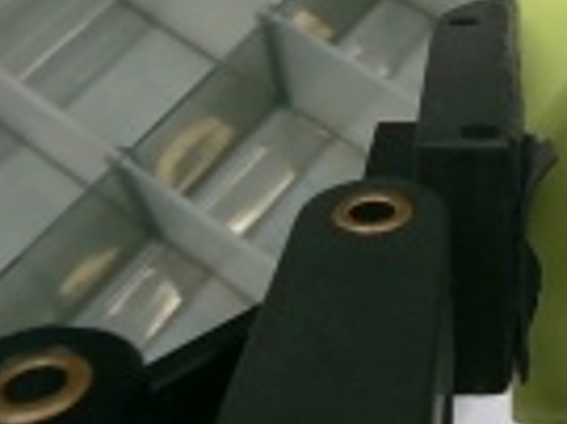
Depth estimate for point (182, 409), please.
7.5 centimeters.
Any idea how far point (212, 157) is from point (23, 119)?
4.5 centimeters.
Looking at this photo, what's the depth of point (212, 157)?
24.2 centimeters.
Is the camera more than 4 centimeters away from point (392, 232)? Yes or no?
Yes.
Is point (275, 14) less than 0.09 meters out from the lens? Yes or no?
No.
